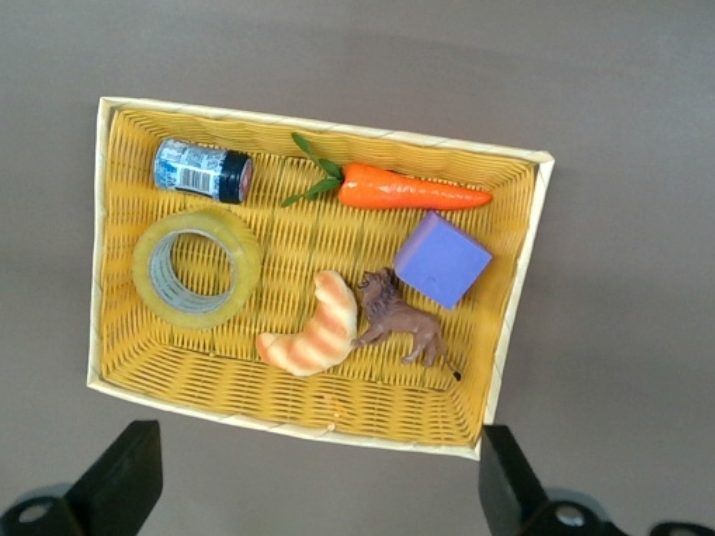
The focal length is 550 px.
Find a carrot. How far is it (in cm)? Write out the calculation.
Pixel: (368, 187)
Opposite edges: (328, 175), (491, 198)
Apparent span = √((491 − 328)² + (198 − 175)²) = 165 px
Real span ≈ 15.3 cm
Distance from the camera = focal length × real span / apparent span = 550 × 15.3 / 165 = 51.0 cm
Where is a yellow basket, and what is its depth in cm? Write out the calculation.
Pixel: (378, 402)
Opposite edges: (94, 251), (516, 306)
Apparent span = √((516 − 94)² + (306 − 251)²) = 426 px
Real span ≈ 38.2 cm
Distance from the camera = focal length × real span / apparent span = 550 × 38.2 / 426 = 49.3 cm
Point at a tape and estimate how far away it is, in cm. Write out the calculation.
Pixel: (163, 292)
Opposite edges: (134, 269), (259, 269)
Apparent span = 259 − 134 = 125 px
Real span ≈ 11.4 cm
Distance from the camera = focal length × real span / apparent span = 550 × 11.4 / 125 = 50.2 cm
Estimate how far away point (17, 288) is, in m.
0.567
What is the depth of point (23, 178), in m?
0.543
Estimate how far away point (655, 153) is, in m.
0.513
